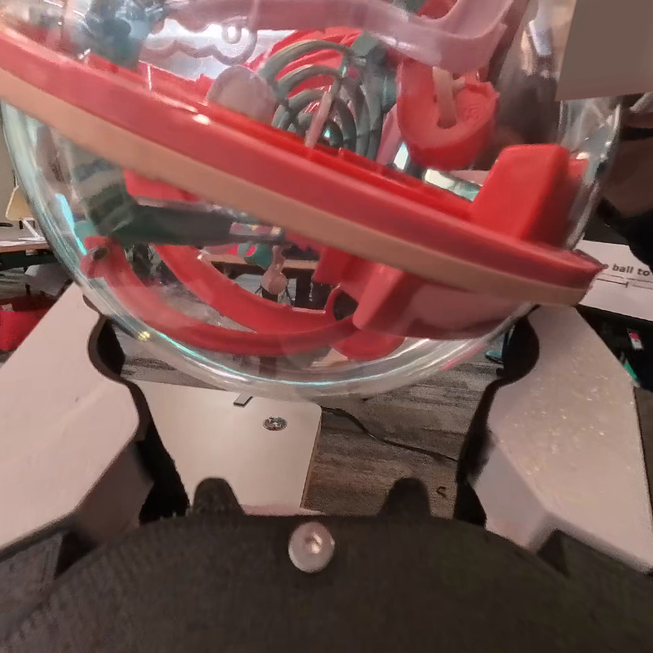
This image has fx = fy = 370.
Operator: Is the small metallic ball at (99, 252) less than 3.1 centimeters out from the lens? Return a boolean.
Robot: false
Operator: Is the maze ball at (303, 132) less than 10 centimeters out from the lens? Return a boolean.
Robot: true
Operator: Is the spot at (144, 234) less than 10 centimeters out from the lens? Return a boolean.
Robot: true
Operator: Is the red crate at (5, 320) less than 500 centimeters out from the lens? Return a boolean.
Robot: true
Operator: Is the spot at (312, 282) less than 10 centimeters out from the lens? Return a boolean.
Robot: true
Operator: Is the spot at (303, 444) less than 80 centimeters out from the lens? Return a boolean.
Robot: true
